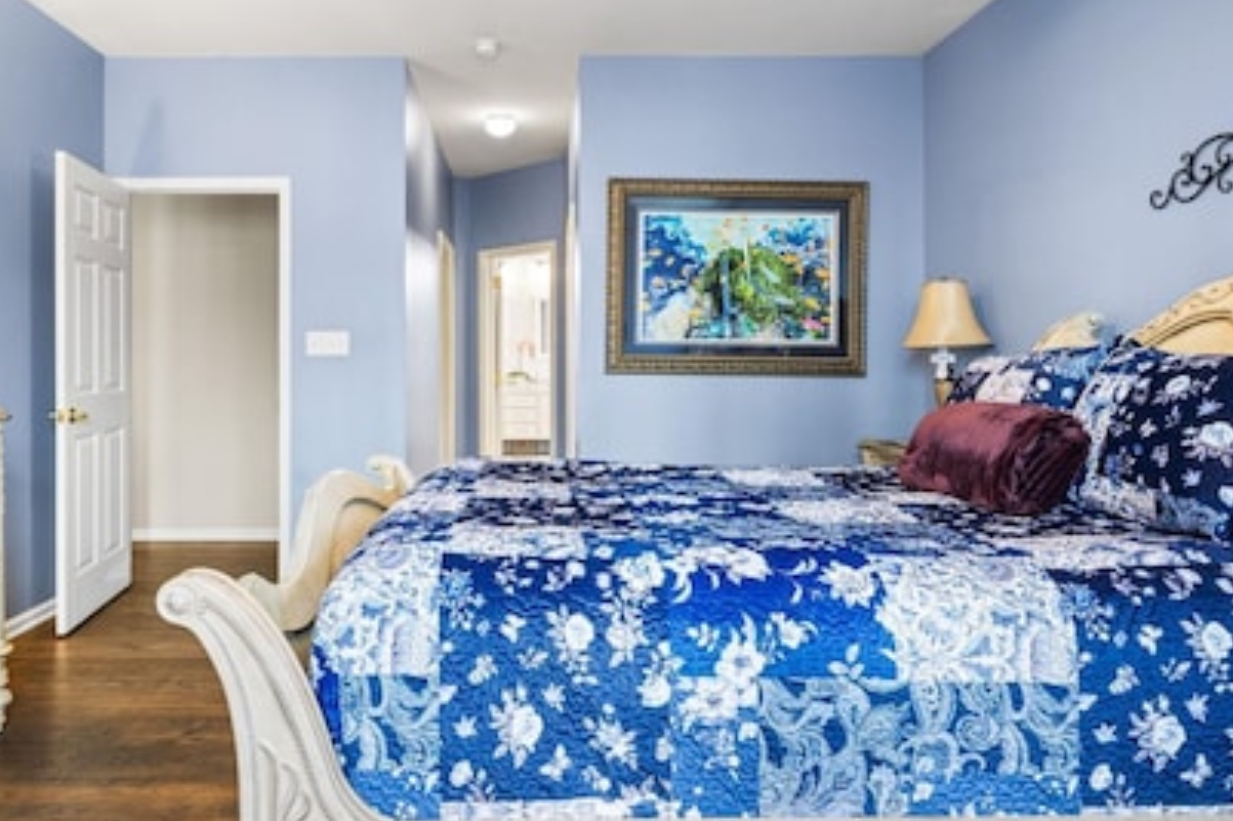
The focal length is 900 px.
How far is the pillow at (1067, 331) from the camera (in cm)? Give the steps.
Edge pixels: (1033, 344), (1100, 338)
Real size ≈ 21.8 cm
Size in the image = √((1100 - 1033)² + (344 - 338)²) = 67 px
Depth = focal length · real size / size in the image = 900 · 21.8 / 67 = 292.8 cm
